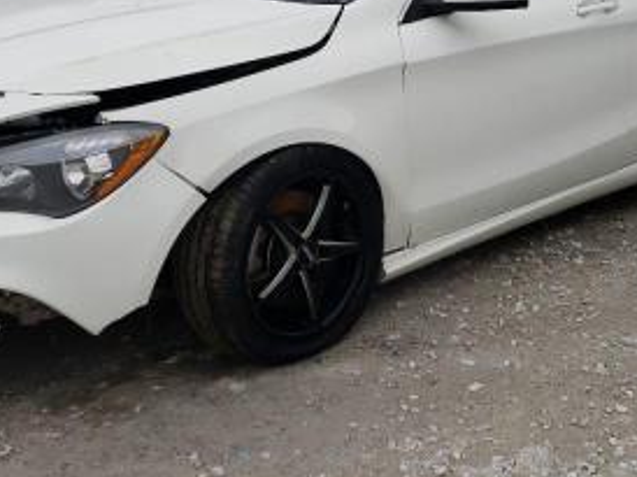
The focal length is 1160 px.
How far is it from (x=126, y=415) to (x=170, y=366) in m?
0.32

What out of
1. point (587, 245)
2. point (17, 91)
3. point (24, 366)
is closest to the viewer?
point (17, 91)

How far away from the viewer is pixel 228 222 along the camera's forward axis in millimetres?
3302

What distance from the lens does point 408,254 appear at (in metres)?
3.86

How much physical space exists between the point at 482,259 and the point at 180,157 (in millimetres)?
1672

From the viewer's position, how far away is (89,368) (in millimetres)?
3709

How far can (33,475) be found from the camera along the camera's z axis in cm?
314

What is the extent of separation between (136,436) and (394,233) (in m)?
1.04

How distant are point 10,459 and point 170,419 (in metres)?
0.44

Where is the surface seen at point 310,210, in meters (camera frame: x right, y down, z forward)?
(-0.02, -0.09, 3.54)

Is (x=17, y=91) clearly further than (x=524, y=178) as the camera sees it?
No

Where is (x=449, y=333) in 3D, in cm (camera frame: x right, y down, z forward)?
(43, 31, 387)

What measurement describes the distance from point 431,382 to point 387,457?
448 millimetres

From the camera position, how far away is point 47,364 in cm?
374

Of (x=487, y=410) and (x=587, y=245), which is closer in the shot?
(x=487, y=410)

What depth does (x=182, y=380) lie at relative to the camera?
3.61 metres

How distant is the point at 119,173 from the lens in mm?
3126

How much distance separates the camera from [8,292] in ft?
10.2

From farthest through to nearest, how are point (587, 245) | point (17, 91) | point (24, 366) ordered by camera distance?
1. point (587, 245)
2. point (24, 366)
3. point (17, 91)

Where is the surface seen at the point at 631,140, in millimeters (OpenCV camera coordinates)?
(1262, -391, 4611)

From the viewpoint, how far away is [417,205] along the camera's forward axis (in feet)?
12.5

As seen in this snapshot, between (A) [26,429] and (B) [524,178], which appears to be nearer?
(A) [26,429]

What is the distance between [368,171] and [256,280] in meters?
0.49
